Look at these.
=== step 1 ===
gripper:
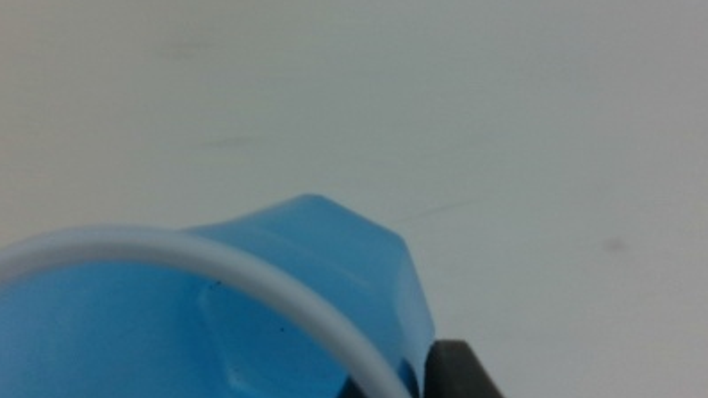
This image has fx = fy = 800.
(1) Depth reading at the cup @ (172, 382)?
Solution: 17.3 cm
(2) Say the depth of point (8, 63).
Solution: 25.1 cm
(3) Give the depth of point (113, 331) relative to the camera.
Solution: 16.6 cm
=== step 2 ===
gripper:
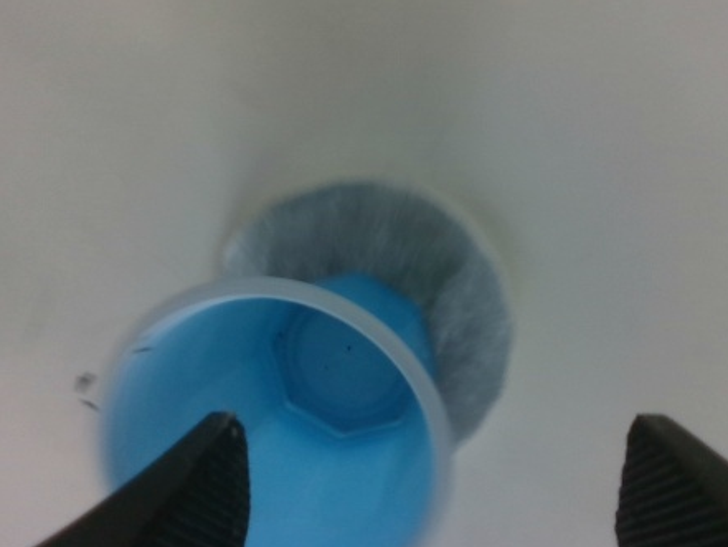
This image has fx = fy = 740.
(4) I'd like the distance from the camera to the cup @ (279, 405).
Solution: 21.7 cm
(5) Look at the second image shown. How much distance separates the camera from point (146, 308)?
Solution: 22.3 cm
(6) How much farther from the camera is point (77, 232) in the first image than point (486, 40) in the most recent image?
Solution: 6.1 cm
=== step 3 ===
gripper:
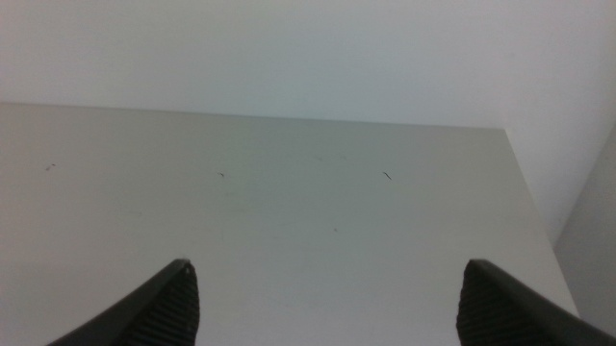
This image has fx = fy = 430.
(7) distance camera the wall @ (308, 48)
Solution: 58.8 cm
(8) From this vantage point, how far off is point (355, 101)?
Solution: 62.8 cm
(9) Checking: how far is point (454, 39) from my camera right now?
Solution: 55.9 cm
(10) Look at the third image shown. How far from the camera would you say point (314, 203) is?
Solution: 51.1 cm
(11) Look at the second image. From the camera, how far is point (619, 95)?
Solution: 18.9 cm
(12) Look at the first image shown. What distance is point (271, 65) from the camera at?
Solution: 24.3 cm
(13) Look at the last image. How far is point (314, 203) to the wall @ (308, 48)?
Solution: 21.9 cm
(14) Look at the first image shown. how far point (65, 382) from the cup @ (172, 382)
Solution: 2.3 cm
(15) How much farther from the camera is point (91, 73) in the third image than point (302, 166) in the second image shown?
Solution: 44.8 cm
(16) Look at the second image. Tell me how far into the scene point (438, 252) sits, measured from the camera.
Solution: 20.0 cm
